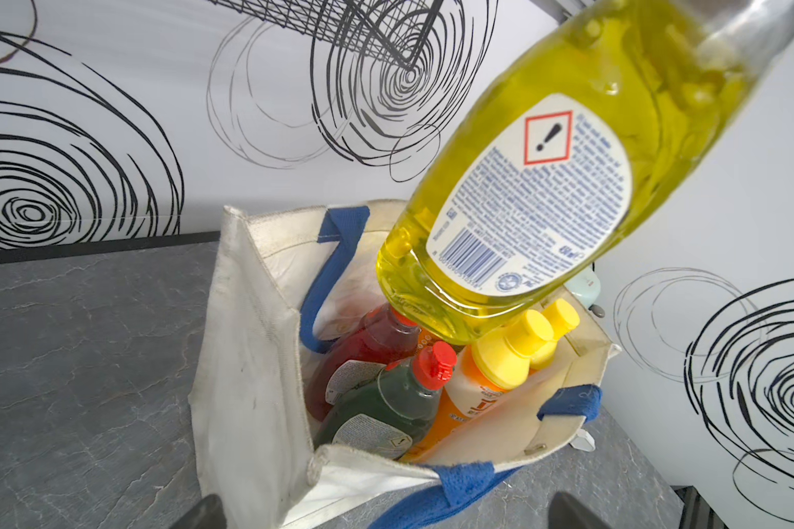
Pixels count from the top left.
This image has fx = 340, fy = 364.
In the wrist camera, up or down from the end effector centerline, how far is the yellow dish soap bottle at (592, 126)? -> 8.8cm up.
